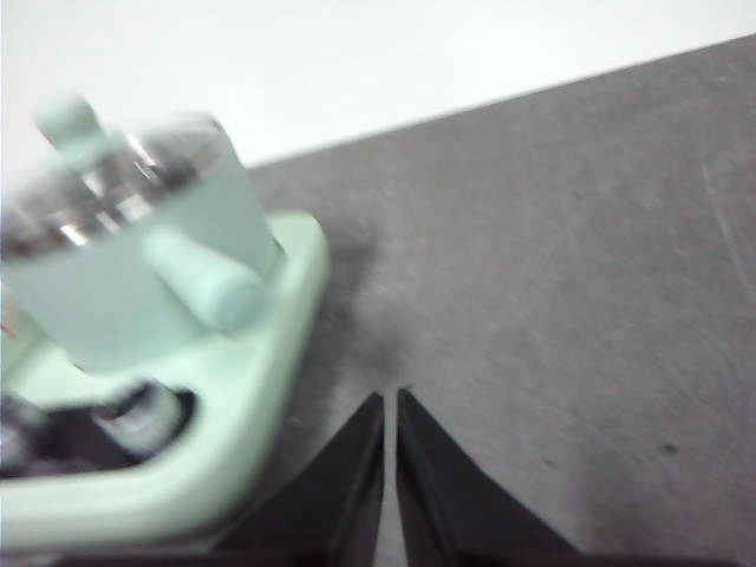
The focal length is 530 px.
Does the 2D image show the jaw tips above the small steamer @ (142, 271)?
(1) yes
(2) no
2

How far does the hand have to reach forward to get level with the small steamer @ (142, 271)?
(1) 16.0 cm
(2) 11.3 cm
1

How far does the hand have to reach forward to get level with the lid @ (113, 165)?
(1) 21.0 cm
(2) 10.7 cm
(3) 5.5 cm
1

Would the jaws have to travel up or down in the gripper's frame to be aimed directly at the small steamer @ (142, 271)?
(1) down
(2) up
1

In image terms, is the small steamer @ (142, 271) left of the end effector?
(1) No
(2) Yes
2

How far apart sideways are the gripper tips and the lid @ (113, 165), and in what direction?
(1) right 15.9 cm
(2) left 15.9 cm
2

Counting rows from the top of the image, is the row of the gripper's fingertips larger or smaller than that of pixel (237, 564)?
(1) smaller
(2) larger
1

